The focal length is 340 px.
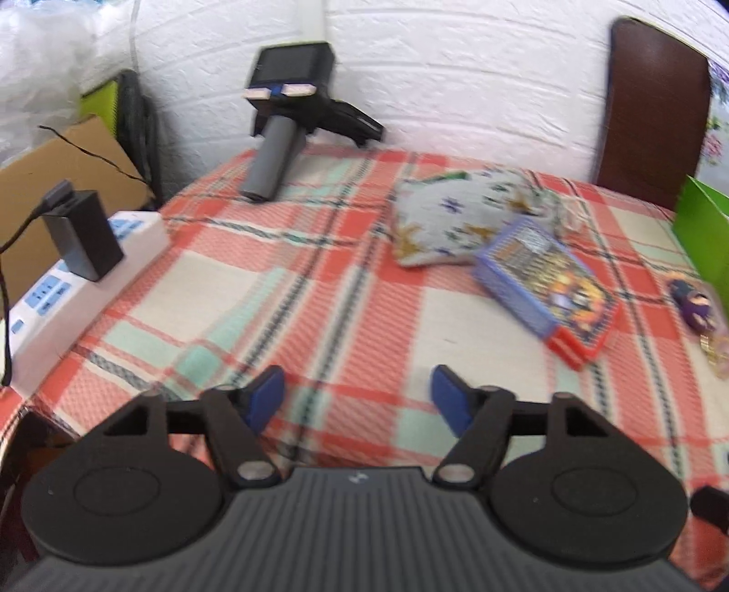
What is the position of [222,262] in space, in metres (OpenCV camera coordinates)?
(-0.095, -0.022, 0.231)

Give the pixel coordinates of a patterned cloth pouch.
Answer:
[460, 218]

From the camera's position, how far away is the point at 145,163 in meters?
0.418

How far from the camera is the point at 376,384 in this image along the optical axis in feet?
0.497

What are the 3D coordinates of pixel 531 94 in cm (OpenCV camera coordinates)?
(21.2, -23.7, 31.5)

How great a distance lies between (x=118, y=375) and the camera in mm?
151

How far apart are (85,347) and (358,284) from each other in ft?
0.601

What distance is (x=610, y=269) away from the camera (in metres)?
0.207

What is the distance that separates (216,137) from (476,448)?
0.543 metres

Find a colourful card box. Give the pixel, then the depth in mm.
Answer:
(546, 282), 164 mm

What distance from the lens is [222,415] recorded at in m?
0.080

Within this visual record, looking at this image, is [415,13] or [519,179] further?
[415,13]

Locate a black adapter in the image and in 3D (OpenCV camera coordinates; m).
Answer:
(77, 255), at (-0.172, -0.023, 0.158)

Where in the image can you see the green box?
[704, 227]

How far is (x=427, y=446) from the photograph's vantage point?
5.00 inches

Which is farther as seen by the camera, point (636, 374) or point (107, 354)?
point (107, 354)

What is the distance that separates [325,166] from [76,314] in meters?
0.275

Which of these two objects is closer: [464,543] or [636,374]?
[464,543]

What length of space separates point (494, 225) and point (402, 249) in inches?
2.41

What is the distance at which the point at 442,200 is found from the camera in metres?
0.206

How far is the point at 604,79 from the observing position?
0.263m
